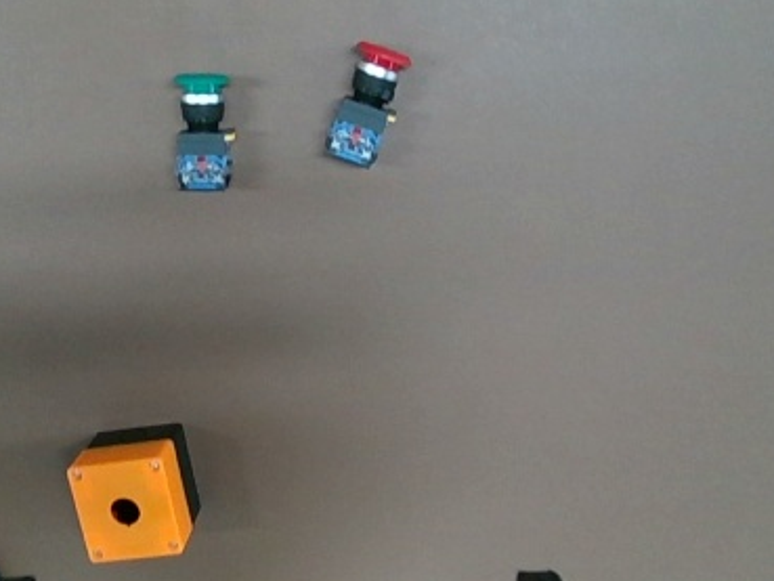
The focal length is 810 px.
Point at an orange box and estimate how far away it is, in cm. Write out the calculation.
Position in the image: (133, 487)
Endpoints: (126, 431), (141, 556)
Size in pixels = √((141 - 126)² + (556 - 431)²) = 126 px
Actual size ≈ 9.3 cm
Depth = focal length · actual size / size in pixels = 810 · 9.3 / 126 = 59.8 cm
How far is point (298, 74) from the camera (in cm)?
56.1
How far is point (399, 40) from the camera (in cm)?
55.1
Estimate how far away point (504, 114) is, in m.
0.558
